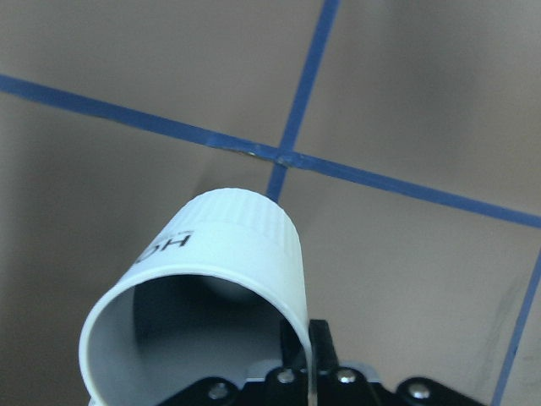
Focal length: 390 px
### Measure how much further back point (82, 176) is relative to the cup located at (229, 255).
around 8.8 centimetres

### Point (508, 40): how much farther than point (35, 287)?
around 5.0 centimetres

### What's the depth of point (229, 18) in this frame?
around 23.2 centimetres

### Where along the depth axis is point (254, 124), counting from the camera?
around 24.6 centimetres

### So how far away from us is point (83, 112) in this picture?
around 22.0 centimetres

